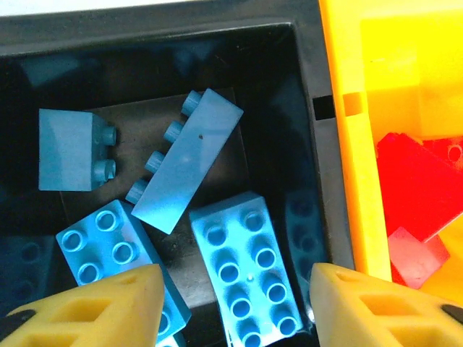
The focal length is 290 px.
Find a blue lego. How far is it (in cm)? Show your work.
Pixel: (161, 200)
Edges: (144, 221), (220, 96)
Size in the image = √((220 − 144)² + (221 − 96)²) = 146 px
Physical size ≈ 6.3 cm
Depth = focal length × physical size / size in the image = 290 × 6.3 / 146 = 12.5 cm
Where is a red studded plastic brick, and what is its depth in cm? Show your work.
Pixel: (422, 188)
Edges: (420, 144), (420, 241)
Size in the image = 241 − 144 = 97 px
Physical size ≈ 4.1 cm
Depth = focal length × physical size / size in the image = 290 × 4.1 / 97 = 12.3 cm
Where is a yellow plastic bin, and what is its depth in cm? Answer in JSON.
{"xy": [402, 32], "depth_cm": 11.1}
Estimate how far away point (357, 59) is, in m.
0.09
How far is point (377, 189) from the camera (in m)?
0.09
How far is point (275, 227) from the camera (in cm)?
13.8
